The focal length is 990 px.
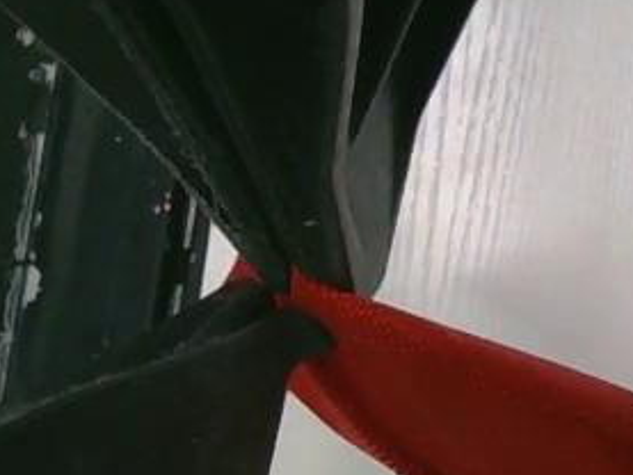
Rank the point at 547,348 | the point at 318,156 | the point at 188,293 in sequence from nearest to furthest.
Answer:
the point at 318,156 → the point at 547,348 → the point at 188,293

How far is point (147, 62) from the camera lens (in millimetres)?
101

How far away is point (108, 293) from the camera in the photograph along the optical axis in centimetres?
43.3

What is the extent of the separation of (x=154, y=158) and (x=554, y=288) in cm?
17.3

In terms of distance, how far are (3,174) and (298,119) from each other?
0.372m

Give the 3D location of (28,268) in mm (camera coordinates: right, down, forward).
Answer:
(-117, 12, 445)

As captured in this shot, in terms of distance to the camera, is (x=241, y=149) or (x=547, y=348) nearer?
(x=241, y=149)

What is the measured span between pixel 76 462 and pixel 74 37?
4.1 centimetres

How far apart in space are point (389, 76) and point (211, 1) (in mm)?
45

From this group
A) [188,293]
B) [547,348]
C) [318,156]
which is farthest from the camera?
[188,293]

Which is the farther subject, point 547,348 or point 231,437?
point 547,348

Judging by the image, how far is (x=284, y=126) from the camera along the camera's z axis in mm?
103

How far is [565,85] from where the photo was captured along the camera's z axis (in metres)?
0.363

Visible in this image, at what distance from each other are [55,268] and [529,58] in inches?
8.50

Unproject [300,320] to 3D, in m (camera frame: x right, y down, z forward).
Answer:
(-0.001, 0.011, 0.141)

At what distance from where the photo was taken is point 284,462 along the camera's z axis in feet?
1.331

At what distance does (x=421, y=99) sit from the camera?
137 millimetres

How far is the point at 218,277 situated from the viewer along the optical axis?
0.415 metres

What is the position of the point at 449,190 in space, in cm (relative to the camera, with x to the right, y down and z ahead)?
(5.2, -1.8, 38.0)

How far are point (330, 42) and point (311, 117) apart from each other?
13 millimetres

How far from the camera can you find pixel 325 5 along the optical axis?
8.3 centimetres

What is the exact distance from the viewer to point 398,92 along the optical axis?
133 mm
